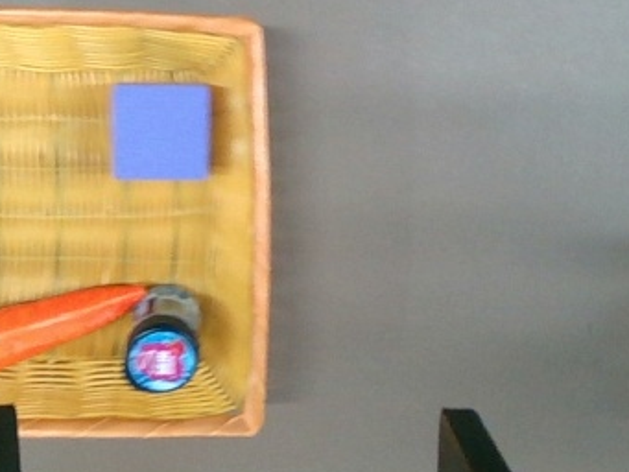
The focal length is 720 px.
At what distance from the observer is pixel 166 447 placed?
0.567 meters

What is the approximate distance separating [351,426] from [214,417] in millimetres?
134

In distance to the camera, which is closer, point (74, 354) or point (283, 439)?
point (74, 354)

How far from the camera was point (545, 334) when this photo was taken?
1.975 feet

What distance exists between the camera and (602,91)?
564 mm

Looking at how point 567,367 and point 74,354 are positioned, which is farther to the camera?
point 567,367

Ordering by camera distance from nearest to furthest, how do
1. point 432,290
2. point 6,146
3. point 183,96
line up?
1. point 183,96
2. point 6,146
3. point 432,290

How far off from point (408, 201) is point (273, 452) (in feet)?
0.744

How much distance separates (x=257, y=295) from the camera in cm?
48.1

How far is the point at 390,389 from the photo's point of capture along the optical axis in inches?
23.18

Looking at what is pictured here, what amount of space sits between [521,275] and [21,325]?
383mm

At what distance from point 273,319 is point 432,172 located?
0.547 ft

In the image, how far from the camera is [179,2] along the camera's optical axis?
0.494m

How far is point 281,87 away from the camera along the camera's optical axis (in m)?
0.519

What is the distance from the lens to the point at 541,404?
61.6 cm

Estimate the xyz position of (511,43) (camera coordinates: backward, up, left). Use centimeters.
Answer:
(-54.2, 14.7, -15.0)

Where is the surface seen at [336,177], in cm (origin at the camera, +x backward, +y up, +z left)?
(-54.2, 4.4, -1.6)

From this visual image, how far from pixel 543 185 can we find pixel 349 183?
0.512 feet

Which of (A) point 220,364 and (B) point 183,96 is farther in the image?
(A) point 220,364

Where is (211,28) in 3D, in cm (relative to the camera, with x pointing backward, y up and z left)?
(-44.0, 13.1, 6.5)

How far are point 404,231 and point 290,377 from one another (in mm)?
145

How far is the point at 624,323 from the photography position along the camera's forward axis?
24.11 inches

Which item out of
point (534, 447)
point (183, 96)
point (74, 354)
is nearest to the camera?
point (183, 96)
